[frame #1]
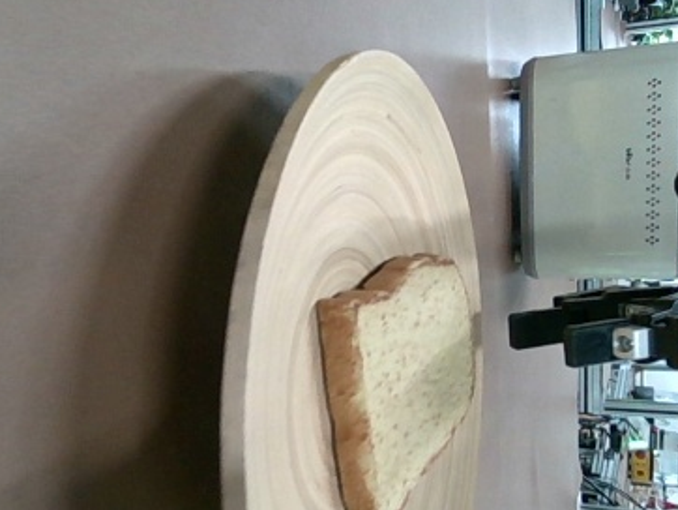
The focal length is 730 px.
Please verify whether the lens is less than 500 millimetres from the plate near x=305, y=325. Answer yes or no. yes
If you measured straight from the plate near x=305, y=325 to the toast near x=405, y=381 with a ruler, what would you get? 78 millimetres
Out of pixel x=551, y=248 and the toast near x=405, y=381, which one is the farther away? pixel x=551, y=248
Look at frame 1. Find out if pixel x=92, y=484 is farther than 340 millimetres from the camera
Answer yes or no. no
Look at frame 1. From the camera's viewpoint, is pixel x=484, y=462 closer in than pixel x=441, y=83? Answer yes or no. no
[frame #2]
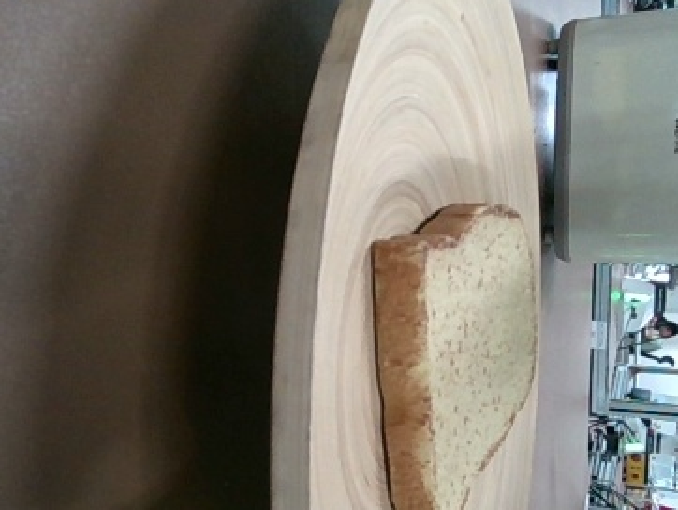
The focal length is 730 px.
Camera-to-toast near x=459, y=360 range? 282 millimetres
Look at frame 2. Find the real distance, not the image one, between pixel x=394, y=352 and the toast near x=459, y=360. 44 millimetres
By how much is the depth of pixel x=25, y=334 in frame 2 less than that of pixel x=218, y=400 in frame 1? 141 millimetres
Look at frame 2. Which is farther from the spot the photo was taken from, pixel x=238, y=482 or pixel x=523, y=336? pixel x=523, y=336
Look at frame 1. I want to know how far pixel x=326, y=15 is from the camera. 367 millimetres
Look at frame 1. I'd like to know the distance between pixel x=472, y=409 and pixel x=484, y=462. 254 millimetres
